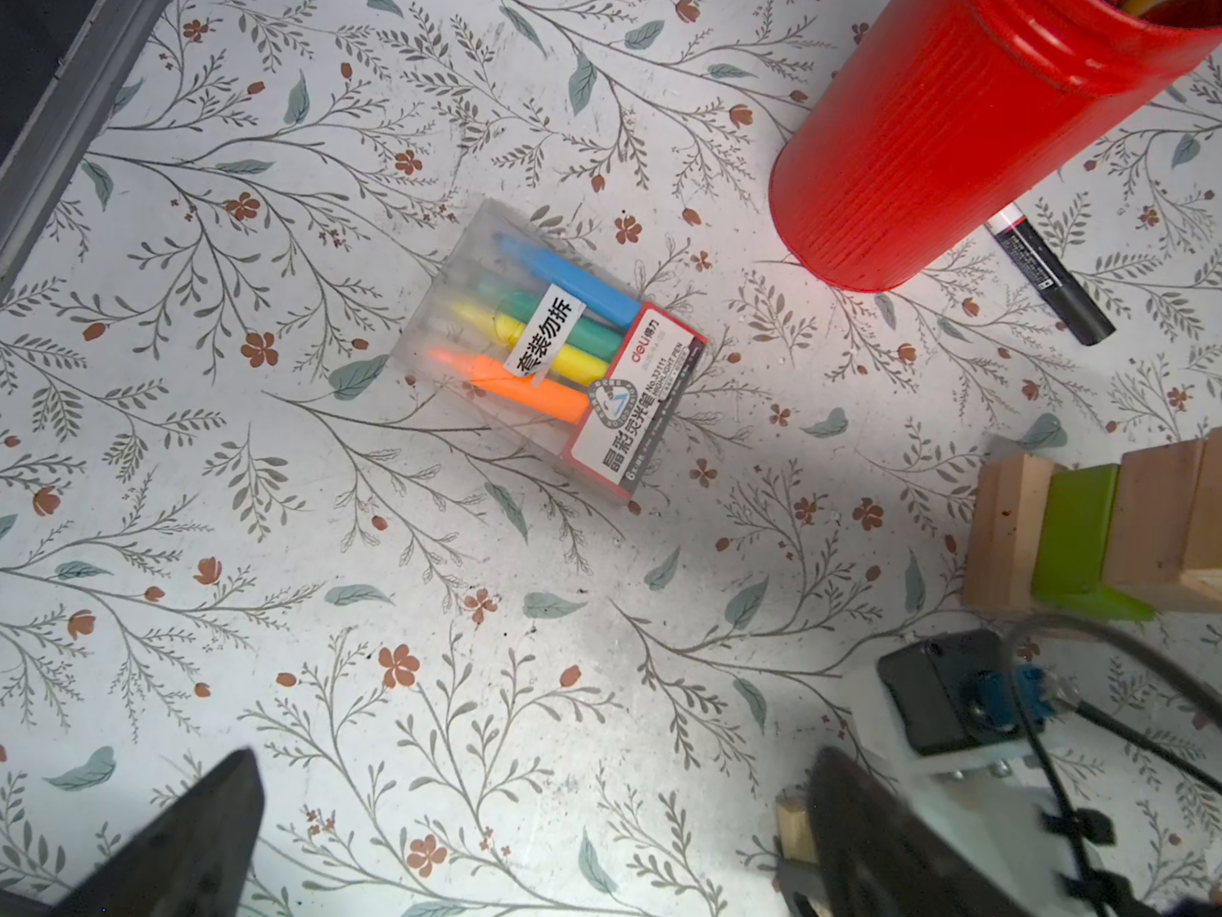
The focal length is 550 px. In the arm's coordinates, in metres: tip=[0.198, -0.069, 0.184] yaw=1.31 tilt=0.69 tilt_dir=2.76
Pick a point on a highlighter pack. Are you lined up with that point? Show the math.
Highlighter pack: pixel (556, 359)
Going straight down, the gripper lands at: (492, 664)
Offset right in the picture ~ 0.030 m
Offset up in the picture ~ 0.138 m
Picture right, in the arm's axes = (cos(yaw), sin(yaw)) = (cos(1.31), sin(1.31)) = (0.258, 0.966)
Picture up, in the arm's axes = (-sin(yaw), cos(yaw)) = (-0.966, 0.258)
Move = offset right * picture right + offset up * picture up = 0.030 * (0.258, 0.966) + 0.138 * (-0.966, 0.258) = (-0.126, 0.065) m
Target = tip + move = (0.198, -0.069) + (-0.126, 0.065) = (0.072, -0.004) m
Length of the move = sqrt((-0.126)**2 + 0.065**2) = 0.142 m
Lined up (within 0.02 m)? 0.142 >= 0.02, so no
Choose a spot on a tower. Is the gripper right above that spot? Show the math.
Tower: pixel (1125, 529)
Going straight down, the gripper lands at: (492, 664)
Offset right in the picture ~ 0.271 m
Offset up in the picture ~ 0.055 m
Picture right, in the arm's axes = (cos(yaw), sin(yaw)) = (cos(1.31), sin(1.31)) = (0.258, 0.966)
Picture up, in the arm's axes = (-sin(yaw), cos(yaw)) = (-0.966, 0.258)
Move = offset right * picture right + offset up * picture up = 0.271 * (0.258, 0.966) + 0.055 * (-0.966, 0.258) = (0.017, 0.276) m
Target = tip + move = (0.198, -0.069) + (0.017, 0.276) = (0.215, 0.207) m
Length of the move = sqrt(0.017**2 + 0.276**2) = 0.277 m
Lined up (within 0.02 m)? 0.277 >= 0.02, so no
